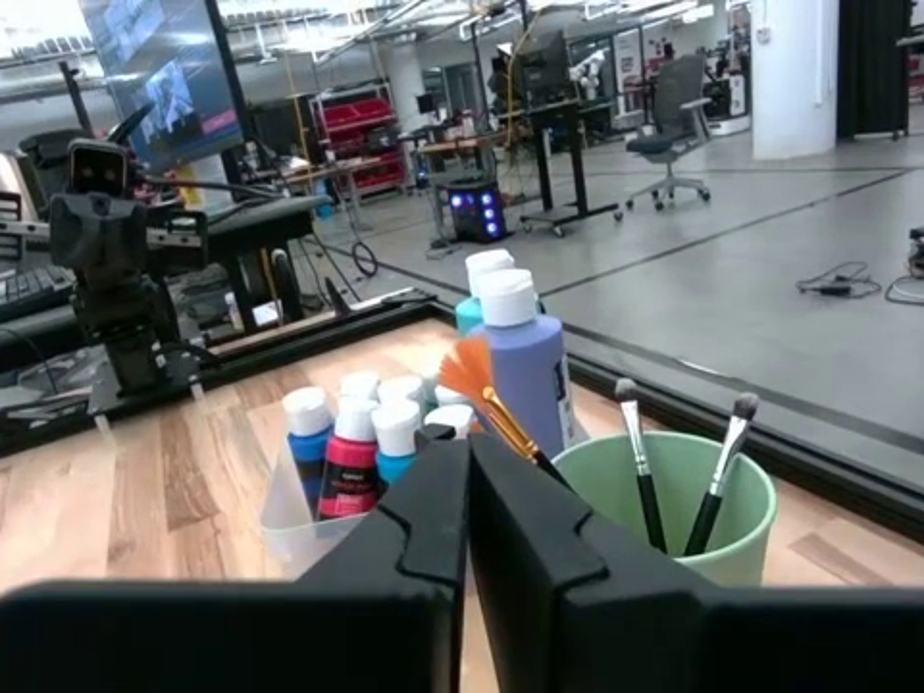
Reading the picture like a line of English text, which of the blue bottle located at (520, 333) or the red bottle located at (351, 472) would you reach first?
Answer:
the red bottle
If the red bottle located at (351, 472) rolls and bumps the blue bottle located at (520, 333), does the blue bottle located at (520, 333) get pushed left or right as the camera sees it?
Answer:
right
